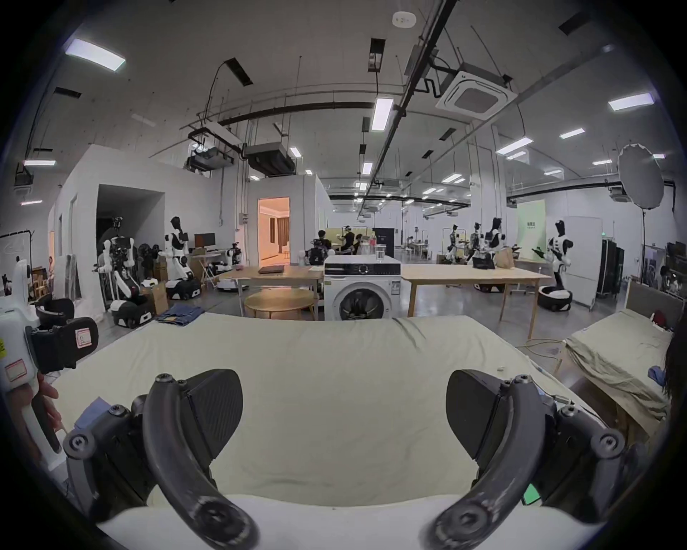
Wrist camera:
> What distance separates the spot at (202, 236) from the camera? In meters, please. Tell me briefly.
The depth is 4.53 m.
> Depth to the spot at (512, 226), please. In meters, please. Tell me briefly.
About 5.14 m.
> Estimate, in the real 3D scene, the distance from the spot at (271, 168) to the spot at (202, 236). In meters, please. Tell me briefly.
They're about 2.79 m apart.
